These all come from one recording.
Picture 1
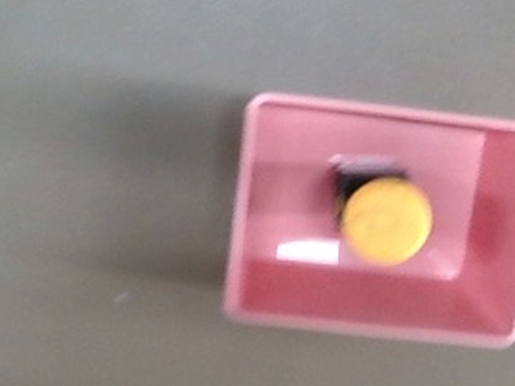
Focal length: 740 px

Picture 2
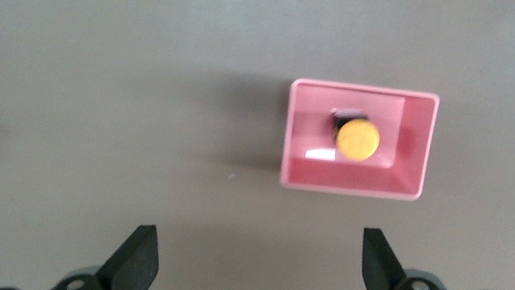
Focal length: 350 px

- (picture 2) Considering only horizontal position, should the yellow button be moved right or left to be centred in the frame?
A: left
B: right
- A
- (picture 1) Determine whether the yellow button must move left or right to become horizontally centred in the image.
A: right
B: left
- B
